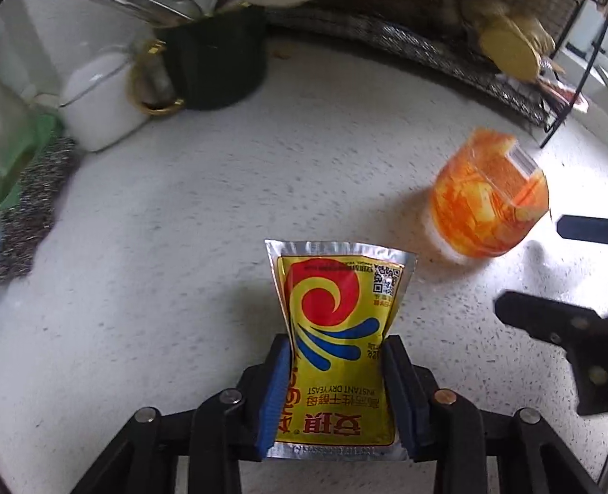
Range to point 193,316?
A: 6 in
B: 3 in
A
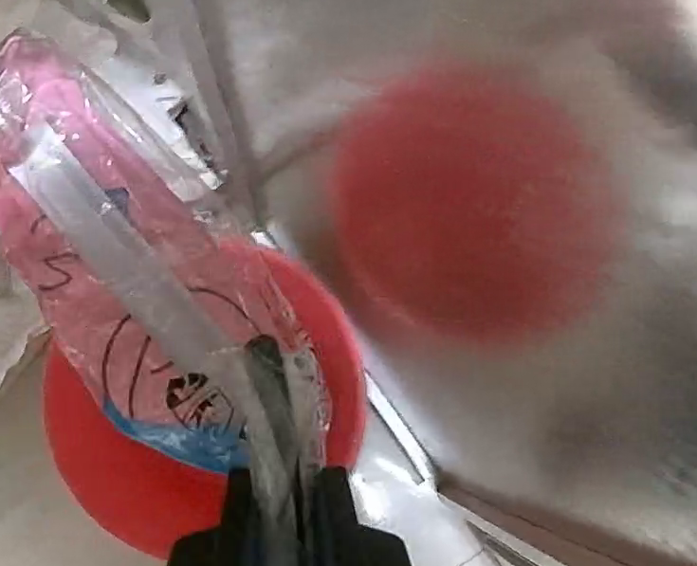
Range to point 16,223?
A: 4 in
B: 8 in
A
